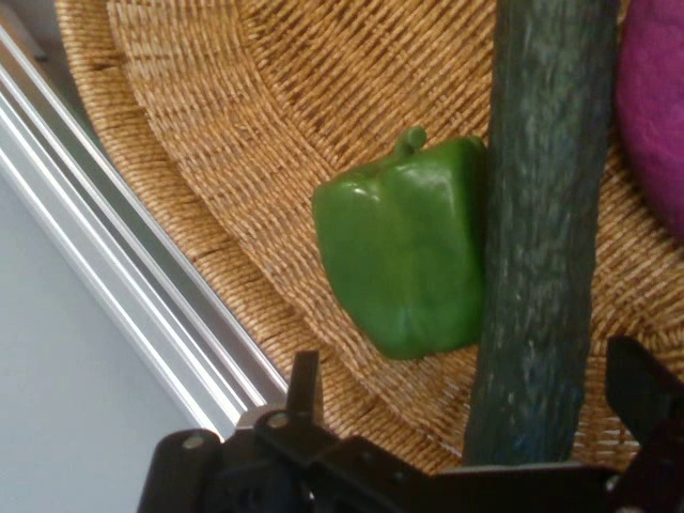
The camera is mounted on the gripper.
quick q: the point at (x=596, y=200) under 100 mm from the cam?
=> No
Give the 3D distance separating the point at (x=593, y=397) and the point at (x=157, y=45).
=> 239 mm
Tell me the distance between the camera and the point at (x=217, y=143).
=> 301 mm
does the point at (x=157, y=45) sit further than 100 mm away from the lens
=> Yes
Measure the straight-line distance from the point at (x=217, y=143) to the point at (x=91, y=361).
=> 300 mm
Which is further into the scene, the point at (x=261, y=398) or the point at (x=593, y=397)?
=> The point at (x=261, y=398)
